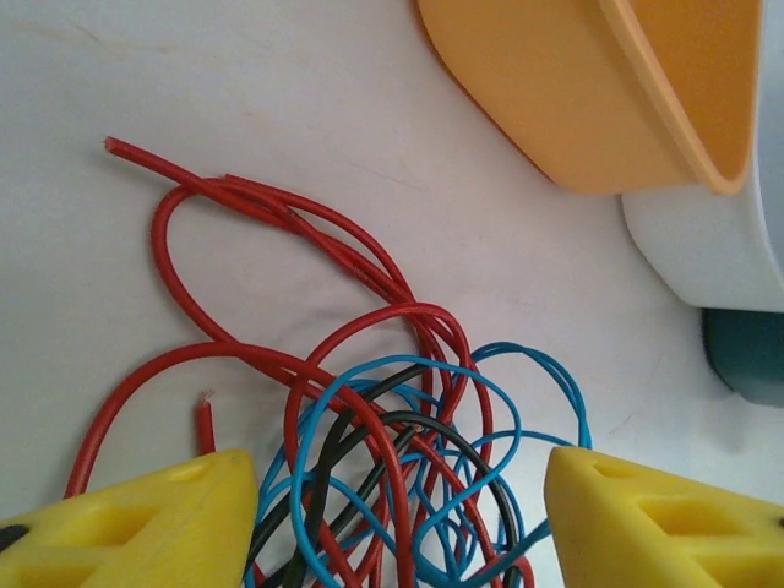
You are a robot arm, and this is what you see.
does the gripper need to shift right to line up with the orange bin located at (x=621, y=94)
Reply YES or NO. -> YES
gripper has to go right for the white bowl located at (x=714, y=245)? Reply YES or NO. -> YES
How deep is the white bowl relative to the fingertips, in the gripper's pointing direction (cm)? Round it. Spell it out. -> fifteen centimetres
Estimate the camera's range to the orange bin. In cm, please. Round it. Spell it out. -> fourteen centimetres
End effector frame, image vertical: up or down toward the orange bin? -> up
